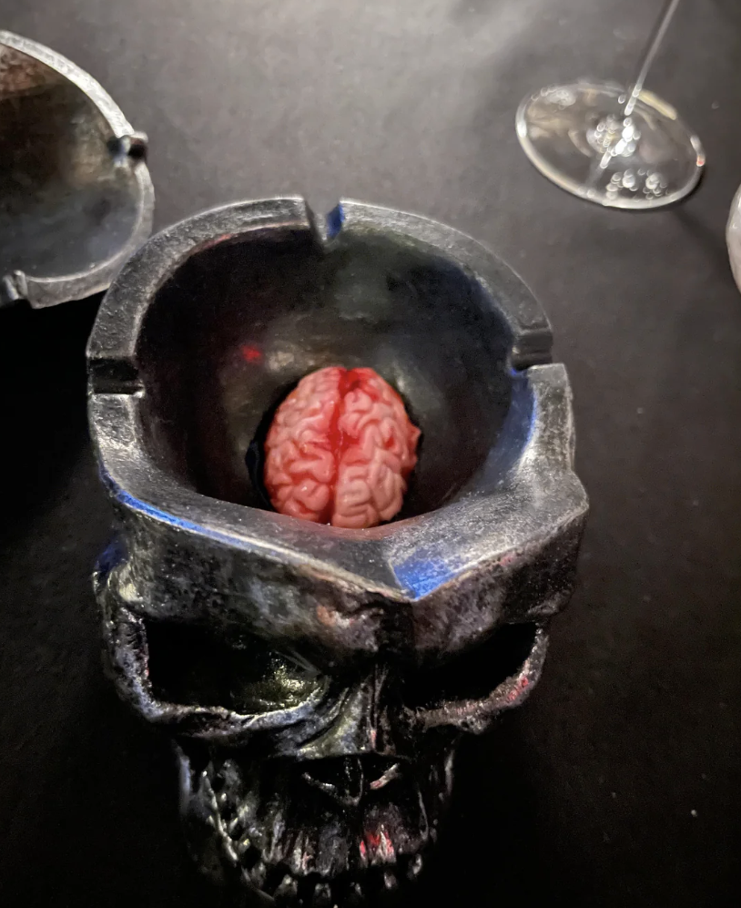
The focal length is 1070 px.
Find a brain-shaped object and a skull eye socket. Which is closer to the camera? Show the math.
Brain-shaped object: pixel (340, 450), depth: about 28.9 cm
Skull eye socket: pixel (226, 670), depth: about 23.7 cm
Depths: 23.7 < 28.9
Closer to the camera: skull eye socket
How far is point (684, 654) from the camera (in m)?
0.343
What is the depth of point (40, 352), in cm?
37.2
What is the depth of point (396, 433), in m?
0.294
